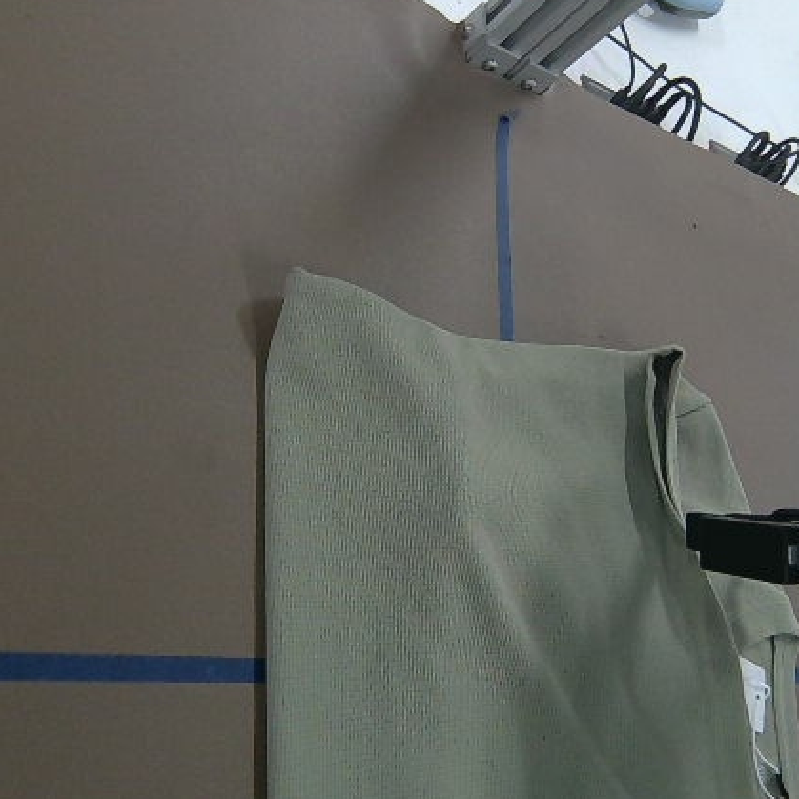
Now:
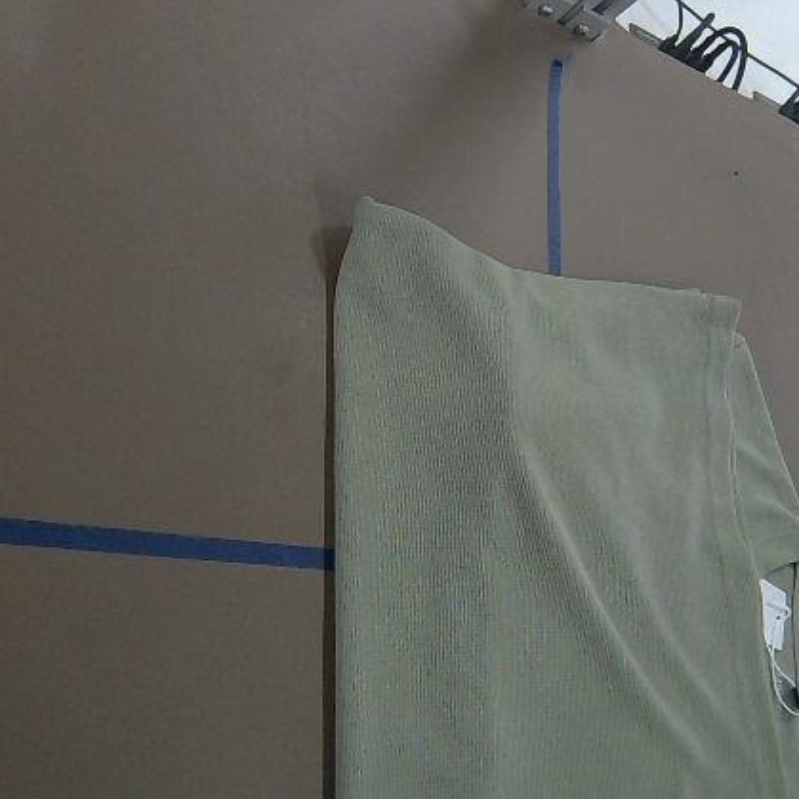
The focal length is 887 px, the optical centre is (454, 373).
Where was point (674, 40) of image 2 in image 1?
[626, 92]
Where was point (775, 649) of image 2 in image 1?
[756, 732]
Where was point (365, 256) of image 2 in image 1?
[298, 330]
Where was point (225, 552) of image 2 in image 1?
[139, 670]
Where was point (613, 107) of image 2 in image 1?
[563, 163]
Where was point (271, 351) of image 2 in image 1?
[193, 440]
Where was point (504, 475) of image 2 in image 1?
[455, 562]
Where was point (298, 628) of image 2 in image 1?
[224, 752]
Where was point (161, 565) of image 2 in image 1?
[63, 691]
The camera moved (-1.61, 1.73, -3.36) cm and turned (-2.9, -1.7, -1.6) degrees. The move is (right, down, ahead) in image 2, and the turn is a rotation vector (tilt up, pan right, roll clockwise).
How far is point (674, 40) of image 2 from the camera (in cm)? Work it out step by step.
Match in image 1: (626, 92)
Lens distortion: small
With the camera's turn undone = (626, 92) rotated by (2.9, 1.7, 1.6) degrees = (665, 45)
Disparity in x = 665 - 674 = -9 px, too small to triangulate
Depth ≈ 79.8 cm
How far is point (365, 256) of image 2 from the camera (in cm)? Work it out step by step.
Match in image 1: (298, 330)
Lens distortion: small
With the camera's turn undone = (298, 330) rotated by (2.9, 1.7, 1.6) degrees = (326, 281)
Disparity in x = 326 - 365 = -39 px
Pixels from centre = 326 - 454 = -128 px
Depth = (focal length · move right - pixels from centre · move ahead) / disparity = (887 · (-1.61) - (-128) · (-3.36)) / (-39) = (-1428.07 - 430.08) / (-39) = -1858.15 / (-39) = 47.6 cm
